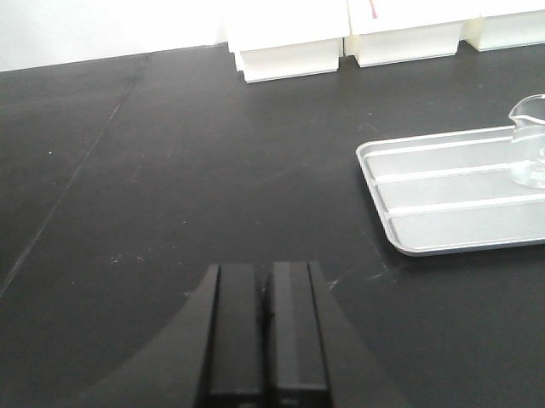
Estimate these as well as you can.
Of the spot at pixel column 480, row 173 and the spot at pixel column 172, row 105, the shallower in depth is the spot at pixel column 480, row 173.
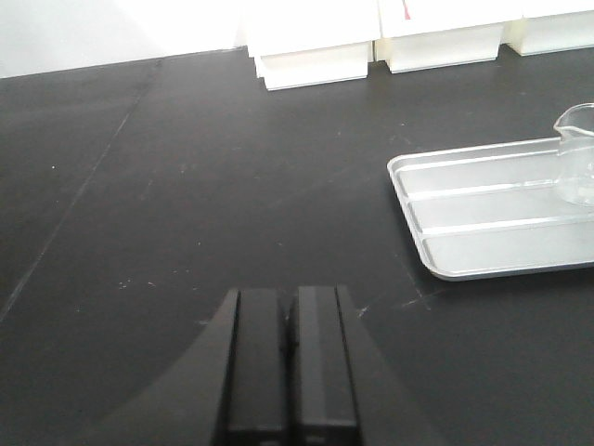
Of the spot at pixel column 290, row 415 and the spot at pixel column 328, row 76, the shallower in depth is the spot at pixel column 290, row 415.
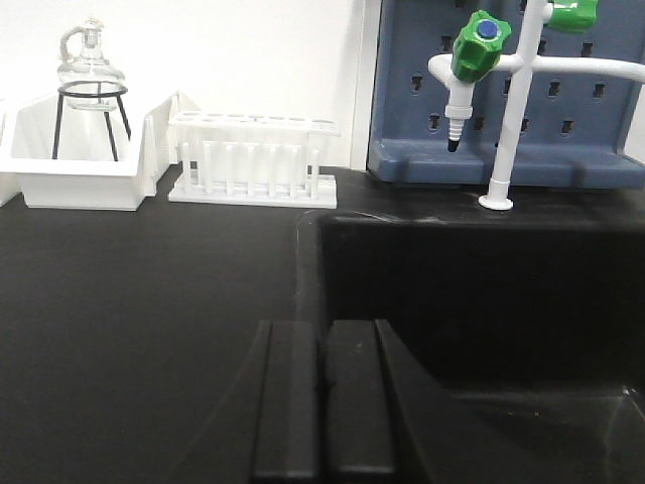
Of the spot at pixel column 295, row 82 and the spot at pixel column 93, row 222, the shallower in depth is the spot at pixel column 93, row 222.
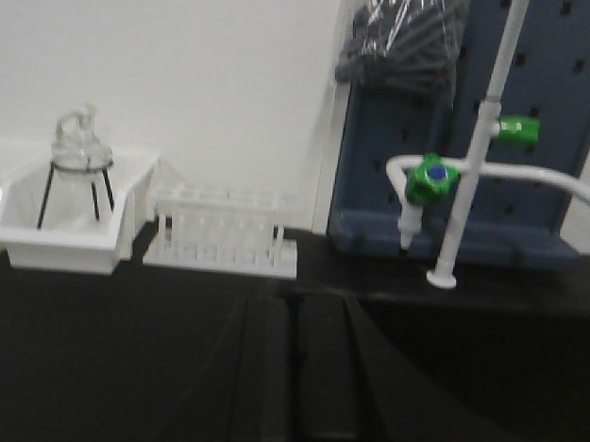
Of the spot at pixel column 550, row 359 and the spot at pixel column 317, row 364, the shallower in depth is the spot at pixel column 317, row 364.
